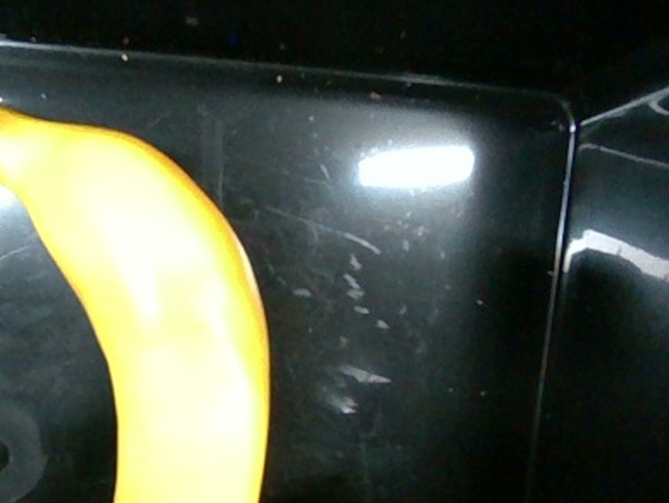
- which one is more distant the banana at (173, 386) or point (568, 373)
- Point (568, 373)
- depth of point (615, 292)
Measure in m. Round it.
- 0.17 metres
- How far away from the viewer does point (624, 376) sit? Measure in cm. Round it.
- 16 centimetres
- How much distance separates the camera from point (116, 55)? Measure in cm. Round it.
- 17 centimetres
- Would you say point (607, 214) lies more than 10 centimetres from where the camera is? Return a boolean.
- True
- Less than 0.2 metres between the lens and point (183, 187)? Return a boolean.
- True
